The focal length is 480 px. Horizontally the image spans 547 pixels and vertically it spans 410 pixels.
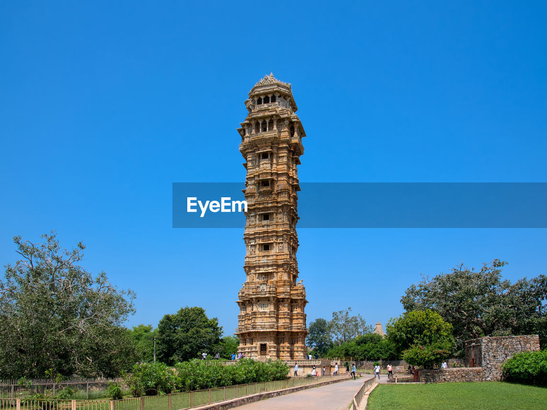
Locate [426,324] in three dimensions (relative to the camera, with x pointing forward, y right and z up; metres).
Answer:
(36.92, 11.76, -9.23)

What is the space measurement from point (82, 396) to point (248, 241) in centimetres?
3080

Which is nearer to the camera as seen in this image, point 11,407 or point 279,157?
point 11,407

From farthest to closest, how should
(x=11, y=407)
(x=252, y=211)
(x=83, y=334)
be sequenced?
1. (x=252, y=211)
2. (x=83, y=334)
3. (x=11, y=407)

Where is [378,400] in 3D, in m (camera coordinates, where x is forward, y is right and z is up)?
(21.72, 4.77, -8.87)

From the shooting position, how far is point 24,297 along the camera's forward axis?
22.7 metres

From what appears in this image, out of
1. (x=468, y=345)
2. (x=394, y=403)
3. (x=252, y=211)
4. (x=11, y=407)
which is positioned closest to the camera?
(x=11, y=407)

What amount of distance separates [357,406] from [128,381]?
9.42 metres

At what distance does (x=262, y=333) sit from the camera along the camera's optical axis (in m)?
45.3

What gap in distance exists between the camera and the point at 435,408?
17633 millimetres

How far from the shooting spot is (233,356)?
44.4m

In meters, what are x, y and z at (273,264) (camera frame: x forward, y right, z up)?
(47.60, -0.06, -5.97)

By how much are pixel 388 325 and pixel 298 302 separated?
1008 centimetres

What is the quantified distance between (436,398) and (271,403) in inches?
291

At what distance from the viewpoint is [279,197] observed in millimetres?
49676

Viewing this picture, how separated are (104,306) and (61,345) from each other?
3.70 meters

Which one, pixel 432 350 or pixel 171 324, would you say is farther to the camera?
pixel 171 324

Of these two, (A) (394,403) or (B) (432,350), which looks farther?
(B) (432,350)

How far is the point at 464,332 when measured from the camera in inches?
1702

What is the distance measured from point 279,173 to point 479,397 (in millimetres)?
32961

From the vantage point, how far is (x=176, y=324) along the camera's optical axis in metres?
57.9

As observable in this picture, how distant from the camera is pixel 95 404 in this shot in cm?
1370

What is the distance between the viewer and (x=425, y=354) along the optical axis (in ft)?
110
